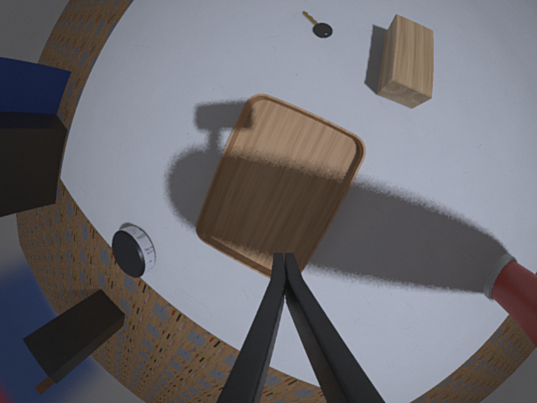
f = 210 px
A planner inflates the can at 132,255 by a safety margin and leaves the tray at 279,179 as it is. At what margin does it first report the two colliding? 106 mm
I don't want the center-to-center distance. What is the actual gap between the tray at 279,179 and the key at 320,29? 108 mm
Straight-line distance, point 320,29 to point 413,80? 135 mm
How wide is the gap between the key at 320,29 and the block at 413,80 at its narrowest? 68 mm
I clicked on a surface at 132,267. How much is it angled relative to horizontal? 0 degrees
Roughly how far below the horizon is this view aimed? 75 degrees
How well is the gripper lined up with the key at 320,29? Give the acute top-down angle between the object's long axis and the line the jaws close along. 57 degrees
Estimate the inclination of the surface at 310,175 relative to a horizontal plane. 0 degrees
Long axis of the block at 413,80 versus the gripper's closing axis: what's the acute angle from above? 76 degrees
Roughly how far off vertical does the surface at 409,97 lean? 0 degrees
